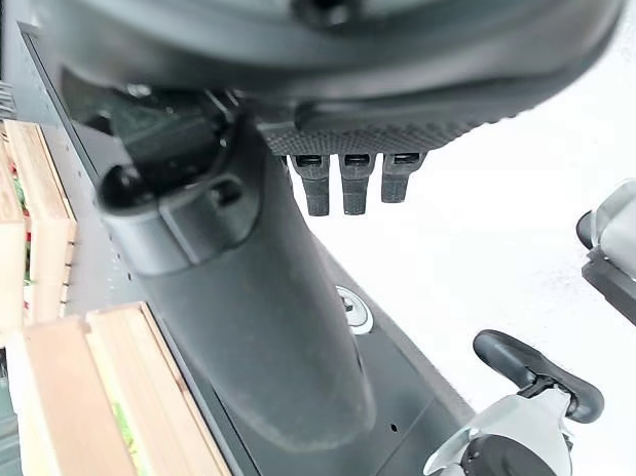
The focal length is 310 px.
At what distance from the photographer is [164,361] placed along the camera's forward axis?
1.307ft

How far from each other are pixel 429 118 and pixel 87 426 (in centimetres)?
43.0

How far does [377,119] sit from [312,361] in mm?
52

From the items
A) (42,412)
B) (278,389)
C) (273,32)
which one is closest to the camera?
(273,32)

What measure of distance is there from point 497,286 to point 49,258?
84.7cm

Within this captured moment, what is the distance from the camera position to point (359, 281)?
69.4 centimetres

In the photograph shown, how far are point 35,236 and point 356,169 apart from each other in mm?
719

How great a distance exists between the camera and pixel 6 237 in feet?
1.828

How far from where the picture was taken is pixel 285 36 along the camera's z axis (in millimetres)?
42

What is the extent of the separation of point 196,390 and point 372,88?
42.0 cm

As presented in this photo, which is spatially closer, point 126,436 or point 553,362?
point 126,436

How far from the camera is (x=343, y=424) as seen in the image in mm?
73

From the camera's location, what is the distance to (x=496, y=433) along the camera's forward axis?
301 millimetres

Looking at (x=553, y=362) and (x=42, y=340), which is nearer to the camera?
(x=42, y=340)

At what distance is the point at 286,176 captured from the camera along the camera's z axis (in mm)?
65

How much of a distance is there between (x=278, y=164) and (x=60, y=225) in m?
0.763

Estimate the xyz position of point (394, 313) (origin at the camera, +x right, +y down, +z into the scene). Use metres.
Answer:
(0.160, 0.160, 0.649)

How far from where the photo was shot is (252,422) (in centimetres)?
7.2

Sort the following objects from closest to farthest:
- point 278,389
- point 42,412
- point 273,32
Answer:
point 273,32 → point 278,389 → point 42,412

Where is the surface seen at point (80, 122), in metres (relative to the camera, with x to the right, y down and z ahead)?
(-0.041, -0.020, 0.053)

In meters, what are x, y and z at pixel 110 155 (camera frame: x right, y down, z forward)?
(-0.421, -0.168, 0.624)

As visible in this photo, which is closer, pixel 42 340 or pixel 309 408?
pixel 309 408

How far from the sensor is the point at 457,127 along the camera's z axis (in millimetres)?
67
